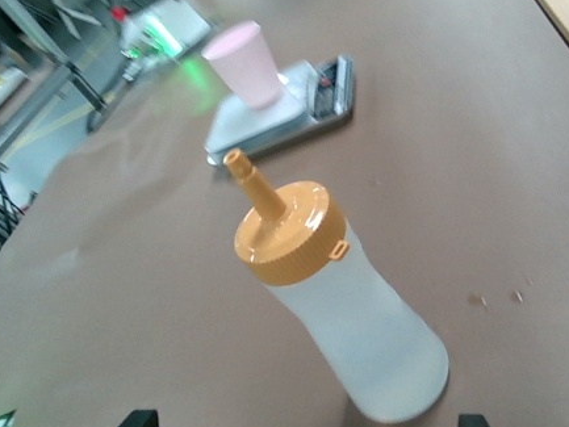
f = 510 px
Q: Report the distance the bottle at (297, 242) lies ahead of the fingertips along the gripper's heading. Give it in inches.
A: 2.5
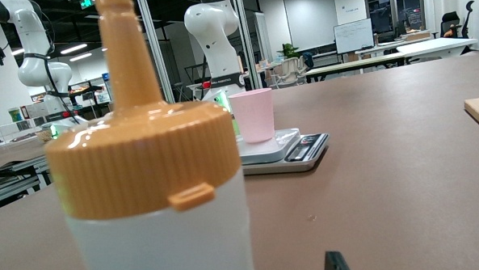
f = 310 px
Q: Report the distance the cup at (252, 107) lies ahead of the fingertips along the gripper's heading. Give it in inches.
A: 14.1
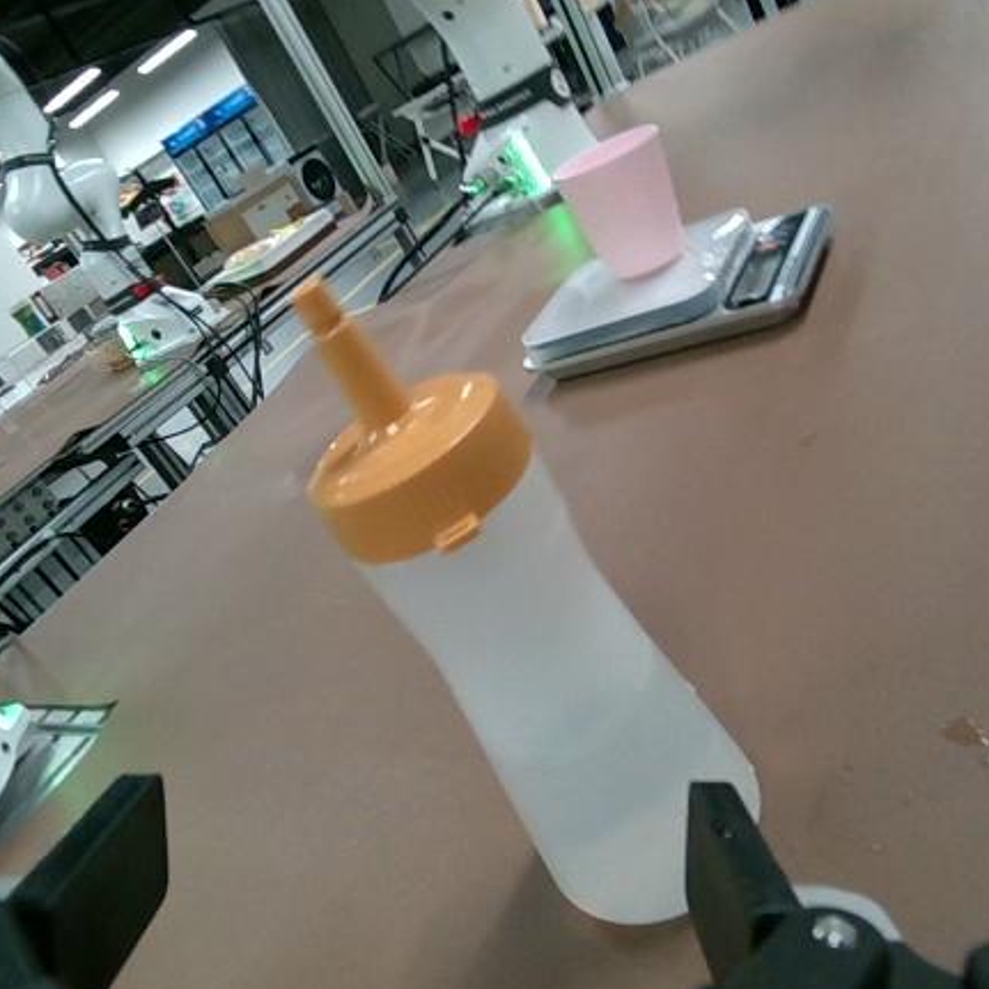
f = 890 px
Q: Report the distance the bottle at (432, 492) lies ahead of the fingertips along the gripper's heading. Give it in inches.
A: 1.0
